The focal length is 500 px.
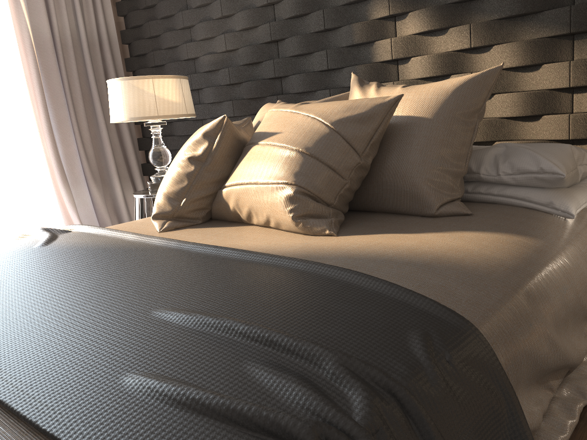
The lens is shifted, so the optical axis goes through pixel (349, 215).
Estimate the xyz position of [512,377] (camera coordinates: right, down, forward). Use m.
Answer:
(0.31, 0.31, 0.97)

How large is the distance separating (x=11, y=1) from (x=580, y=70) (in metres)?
3.39

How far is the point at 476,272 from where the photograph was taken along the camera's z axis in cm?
115

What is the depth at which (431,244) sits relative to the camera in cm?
131

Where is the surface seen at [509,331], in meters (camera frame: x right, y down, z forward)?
(0.32, 0.23, 1.00)

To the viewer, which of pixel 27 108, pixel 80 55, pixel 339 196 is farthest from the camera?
pixel 80 55

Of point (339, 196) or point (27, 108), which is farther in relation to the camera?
point (27, 108)

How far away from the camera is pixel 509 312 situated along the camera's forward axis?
3.41ft

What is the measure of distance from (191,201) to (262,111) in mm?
660

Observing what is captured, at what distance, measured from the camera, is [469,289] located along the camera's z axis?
108cm

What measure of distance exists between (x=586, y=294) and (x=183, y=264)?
1.05 metres

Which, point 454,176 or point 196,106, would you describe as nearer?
point 454,176

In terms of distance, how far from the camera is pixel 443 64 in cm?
224

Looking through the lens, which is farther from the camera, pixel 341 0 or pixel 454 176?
pixel 341 0

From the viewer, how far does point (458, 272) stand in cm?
114

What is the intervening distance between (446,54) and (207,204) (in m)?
1.23

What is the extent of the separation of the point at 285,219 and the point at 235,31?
6.43ft

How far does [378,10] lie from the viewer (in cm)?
239

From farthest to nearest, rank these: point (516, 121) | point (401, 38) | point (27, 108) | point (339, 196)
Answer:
point (27, 108)
point (401, 38)
point (516, 121)
point (339, 196)

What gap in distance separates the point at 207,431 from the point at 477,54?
197 centimetres

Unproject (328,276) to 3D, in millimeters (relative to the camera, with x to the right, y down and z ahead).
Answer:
(-42, 128, 1053)

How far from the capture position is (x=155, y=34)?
352 centimetres

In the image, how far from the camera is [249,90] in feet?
9.96
